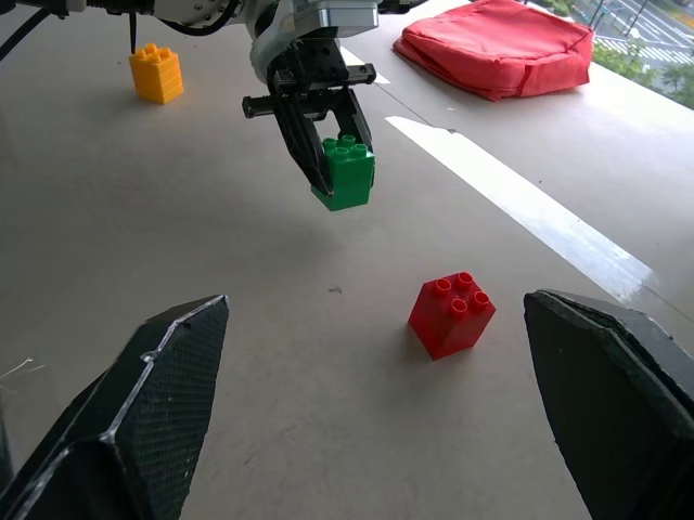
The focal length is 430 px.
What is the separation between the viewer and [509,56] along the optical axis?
1.639 feet

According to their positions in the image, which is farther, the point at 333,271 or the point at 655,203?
the point at 655,203

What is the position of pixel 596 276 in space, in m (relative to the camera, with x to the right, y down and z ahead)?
(0.190, 0.012, 0.313)

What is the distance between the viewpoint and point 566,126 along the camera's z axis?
1.577 feet

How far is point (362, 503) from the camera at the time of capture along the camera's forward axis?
0.618ft

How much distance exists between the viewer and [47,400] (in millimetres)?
204

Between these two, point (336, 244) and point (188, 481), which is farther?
point (336, 244)

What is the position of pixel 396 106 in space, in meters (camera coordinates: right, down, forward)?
(0.061, -0.167, 0.464)

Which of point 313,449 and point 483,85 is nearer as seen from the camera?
point 313,449

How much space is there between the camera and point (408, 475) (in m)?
0.199

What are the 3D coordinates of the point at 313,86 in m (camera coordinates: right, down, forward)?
(-0.017, -0.114, 0.280)

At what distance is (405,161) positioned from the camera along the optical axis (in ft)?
1.279

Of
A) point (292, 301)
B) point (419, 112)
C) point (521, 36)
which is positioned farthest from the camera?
point (521, 36)

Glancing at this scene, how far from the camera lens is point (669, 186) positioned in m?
0.414

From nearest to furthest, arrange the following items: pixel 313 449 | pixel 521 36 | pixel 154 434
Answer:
pixel 154 434, pixel 313 449, pixel 521 36

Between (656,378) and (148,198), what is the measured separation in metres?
0.319

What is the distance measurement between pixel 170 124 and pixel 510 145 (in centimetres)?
33.0

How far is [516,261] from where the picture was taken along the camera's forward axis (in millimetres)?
313

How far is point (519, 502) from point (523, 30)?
23.55 inches

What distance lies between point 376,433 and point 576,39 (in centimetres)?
58.9

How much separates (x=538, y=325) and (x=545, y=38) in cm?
60.8

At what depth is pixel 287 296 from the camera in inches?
10.47

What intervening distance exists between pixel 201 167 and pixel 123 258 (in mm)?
109
